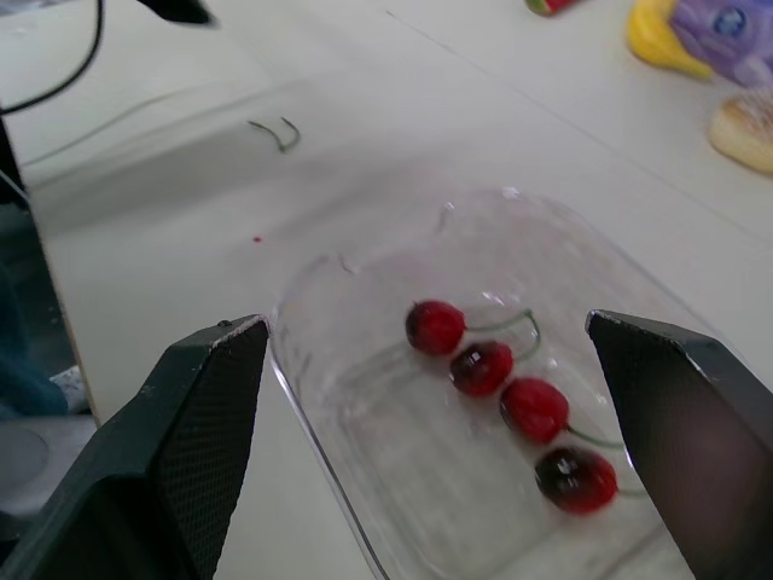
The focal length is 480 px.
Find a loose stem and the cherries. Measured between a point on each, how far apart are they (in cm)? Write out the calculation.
Loose stem: at (277, 132), depth: about 39.3 cm
Cherries: at (483, 367), depth: about 22.4 cm
Offset in the image plane: about 21.5 cm
Depth offset = 39.3 - 22.4 = 16.9 cm
Straight-line distance = sqrt(offset in the image plane^2 + depth offset^2) = sqrt(21.5^2 + 16.9^2) = 27.3 cm
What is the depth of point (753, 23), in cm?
39.2
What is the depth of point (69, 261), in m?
0.314
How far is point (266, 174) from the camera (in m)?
0.359
